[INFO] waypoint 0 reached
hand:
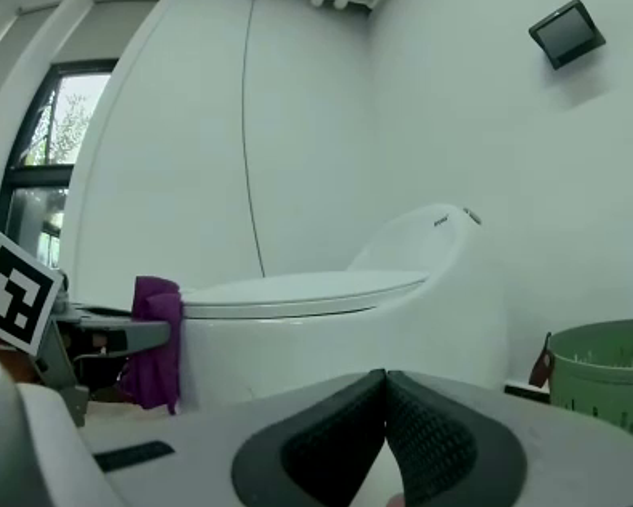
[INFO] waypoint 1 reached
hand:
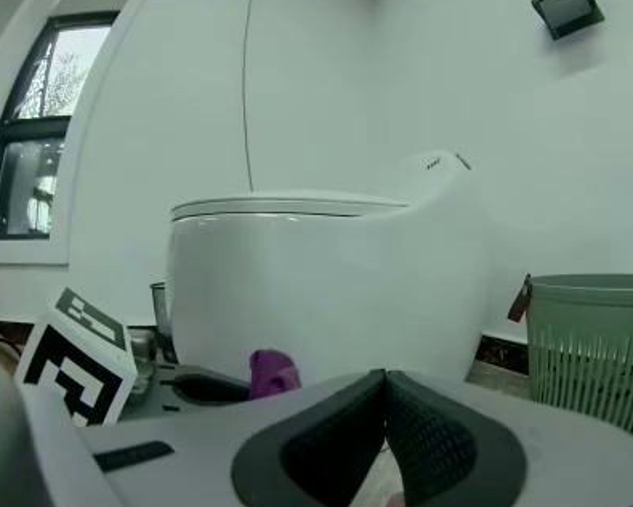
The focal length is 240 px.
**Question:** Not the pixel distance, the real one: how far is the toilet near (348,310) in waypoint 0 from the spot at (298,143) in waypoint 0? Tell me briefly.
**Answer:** Just about 115.7 centimetres.

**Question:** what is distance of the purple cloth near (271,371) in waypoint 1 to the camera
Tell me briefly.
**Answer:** Close to 20.4 centimetres.

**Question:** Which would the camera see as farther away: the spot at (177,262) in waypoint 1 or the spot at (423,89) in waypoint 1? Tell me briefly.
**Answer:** My answer is the spot at (423,89) in waypoint 1.

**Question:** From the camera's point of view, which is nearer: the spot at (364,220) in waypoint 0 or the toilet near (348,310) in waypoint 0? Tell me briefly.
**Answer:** I'd say the toilet near (348,310) in waypoint 0.

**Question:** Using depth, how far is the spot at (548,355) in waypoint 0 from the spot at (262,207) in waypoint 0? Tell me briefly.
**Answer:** Around 114.0 centimetres, point to point.

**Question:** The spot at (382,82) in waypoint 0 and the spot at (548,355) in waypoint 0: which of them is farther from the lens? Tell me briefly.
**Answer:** That would be the spot at (382,82) in waypoint 0.

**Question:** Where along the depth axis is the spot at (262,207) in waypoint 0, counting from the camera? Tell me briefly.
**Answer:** The depth is 113.9 centimetres.

